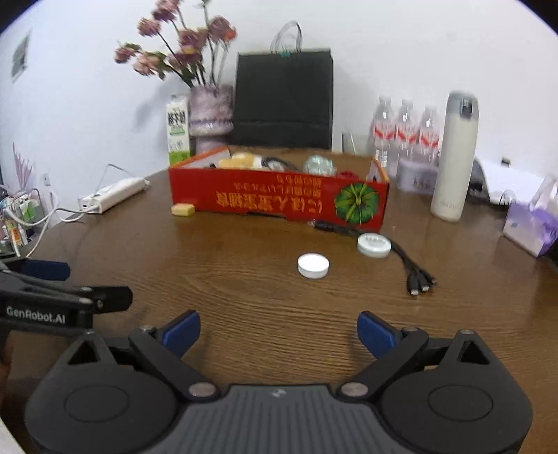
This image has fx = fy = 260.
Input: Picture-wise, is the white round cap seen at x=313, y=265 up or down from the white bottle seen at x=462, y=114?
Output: down
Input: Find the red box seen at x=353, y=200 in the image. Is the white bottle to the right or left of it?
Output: right
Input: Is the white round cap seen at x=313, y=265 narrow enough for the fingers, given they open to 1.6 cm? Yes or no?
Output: no
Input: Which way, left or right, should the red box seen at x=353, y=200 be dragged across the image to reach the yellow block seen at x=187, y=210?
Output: left
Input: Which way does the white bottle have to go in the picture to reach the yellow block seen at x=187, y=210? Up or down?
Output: down
